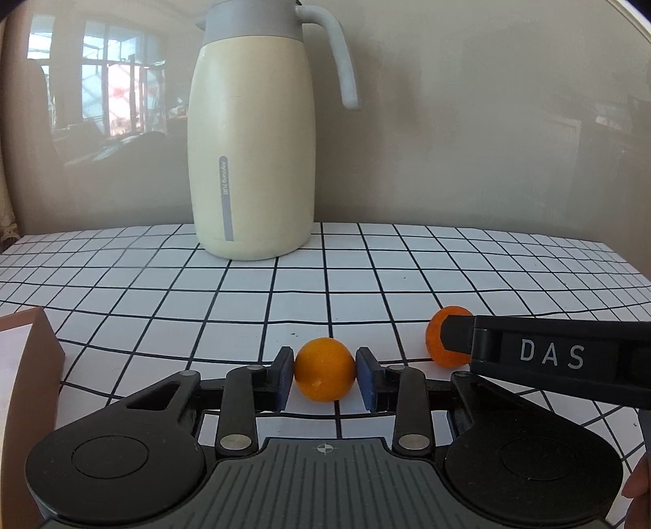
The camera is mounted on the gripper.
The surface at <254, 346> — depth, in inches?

~7.6 in.

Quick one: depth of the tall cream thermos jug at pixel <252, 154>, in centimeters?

~23.6 cm.

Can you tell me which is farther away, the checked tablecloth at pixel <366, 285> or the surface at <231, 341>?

The checked tablecloth at pixel <366, 285>.

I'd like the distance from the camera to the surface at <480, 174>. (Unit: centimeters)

~37.7 cm.

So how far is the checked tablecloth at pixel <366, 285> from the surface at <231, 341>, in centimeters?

~12.3 cm.

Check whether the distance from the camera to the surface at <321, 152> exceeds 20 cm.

Yes.

